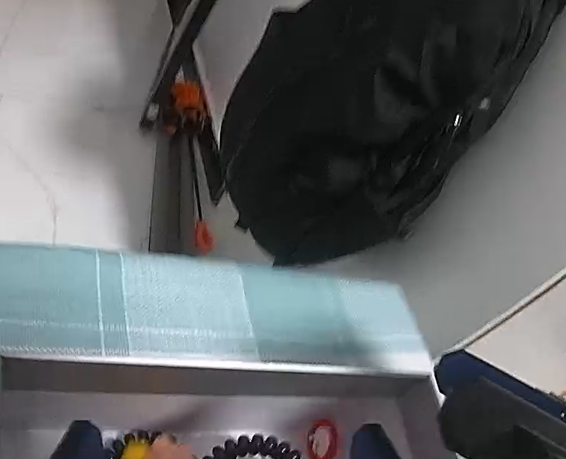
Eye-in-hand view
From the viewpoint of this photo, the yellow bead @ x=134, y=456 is fifteen centimetres away.
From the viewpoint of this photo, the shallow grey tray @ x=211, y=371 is fifteen centimetres away.
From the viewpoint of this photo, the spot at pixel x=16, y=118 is eighty-six centimetres away.
